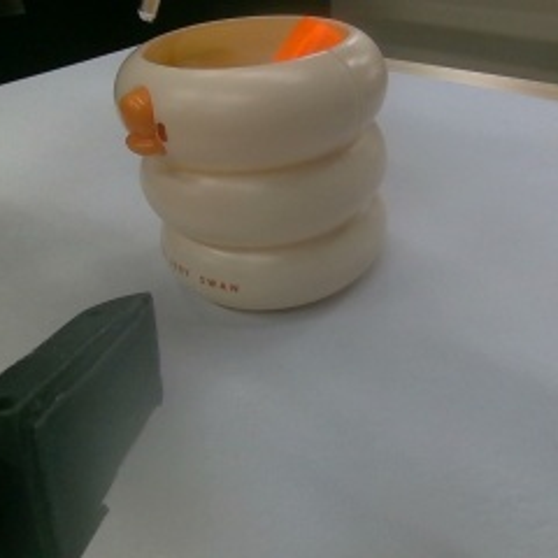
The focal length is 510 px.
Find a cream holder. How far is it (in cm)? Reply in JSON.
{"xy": [256, 140], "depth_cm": 16.3}
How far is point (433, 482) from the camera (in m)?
0.151
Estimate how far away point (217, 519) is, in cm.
14.5
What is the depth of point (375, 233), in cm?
22.1
